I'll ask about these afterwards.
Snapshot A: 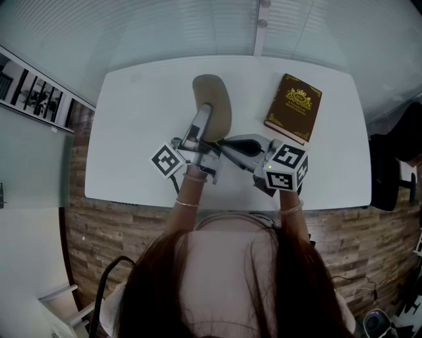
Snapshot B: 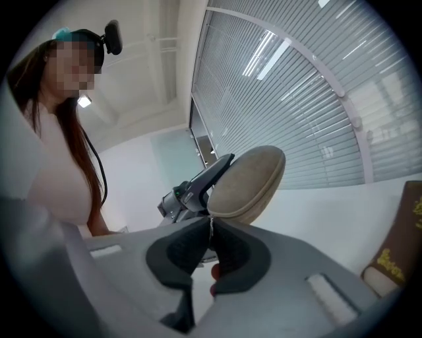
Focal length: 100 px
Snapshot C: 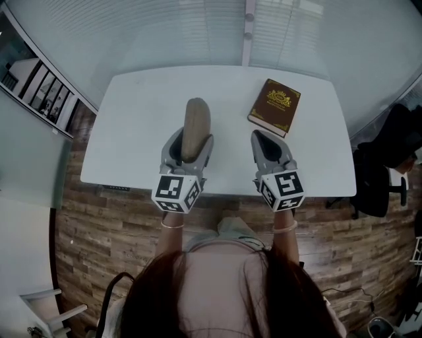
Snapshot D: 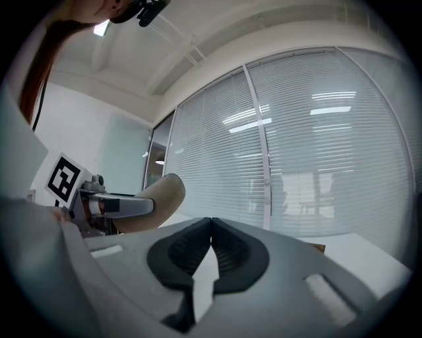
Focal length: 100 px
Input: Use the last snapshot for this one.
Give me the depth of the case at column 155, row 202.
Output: 16.1 centimeters
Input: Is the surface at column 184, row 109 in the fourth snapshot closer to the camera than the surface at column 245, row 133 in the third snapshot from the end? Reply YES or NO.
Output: NO
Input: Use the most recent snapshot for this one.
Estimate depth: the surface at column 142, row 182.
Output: 168.4 centimeters
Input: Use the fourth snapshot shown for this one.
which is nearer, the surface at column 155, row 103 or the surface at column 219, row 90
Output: The surface at column 219, row 90
